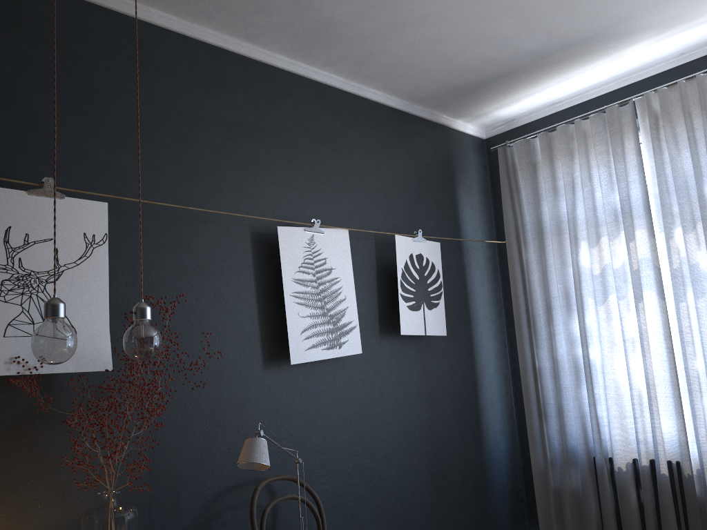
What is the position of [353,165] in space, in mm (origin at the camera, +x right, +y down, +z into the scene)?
(2, -624, 3486)

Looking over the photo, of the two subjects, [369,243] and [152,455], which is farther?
[369,243]

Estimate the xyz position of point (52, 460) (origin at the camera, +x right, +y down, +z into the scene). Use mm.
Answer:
(-1070, 660, 2174)

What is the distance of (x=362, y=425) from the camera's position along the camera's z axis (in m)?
3.21

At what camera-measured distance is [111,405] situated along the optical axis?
1.97m

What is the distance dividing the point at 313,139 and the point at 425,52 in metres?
0.76

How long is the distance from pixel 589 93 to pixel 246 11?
2276mm

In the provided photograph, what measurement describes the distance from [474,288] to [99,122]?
255 centimetres

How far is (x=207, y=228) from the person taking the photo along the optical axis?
9.06 ft

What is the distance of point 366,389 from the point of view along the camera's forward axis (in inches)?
129

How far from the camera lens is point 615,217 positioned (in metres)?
3.59

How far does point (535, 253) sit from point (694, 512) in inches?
65.8

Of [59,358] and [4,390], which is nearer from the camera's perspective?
[59,358]

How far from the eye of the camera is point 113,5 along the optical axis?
2.60m

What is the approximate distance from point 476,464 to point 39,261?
9.15 ft

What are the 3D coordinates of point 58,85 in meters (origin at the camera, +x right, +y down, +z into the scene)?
(-1.16, -0.74, 2.40)

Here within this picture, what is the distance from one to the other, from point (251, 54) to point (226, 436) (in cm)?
186

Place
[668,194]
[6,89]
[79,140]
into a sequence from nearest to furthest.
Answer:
[6,89]
[79,140]
[668,194]

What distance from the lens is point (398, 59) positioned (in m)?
3.33

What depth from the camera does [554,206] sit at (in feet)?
12.6

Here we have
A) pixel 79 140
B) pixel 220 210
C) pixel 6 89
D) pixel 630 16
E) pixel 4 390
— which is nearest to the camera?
pixel 4 390

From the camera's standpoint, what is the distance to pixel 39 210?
2.19m

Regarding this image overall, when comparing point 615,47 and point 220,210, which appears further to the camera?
point 615,47
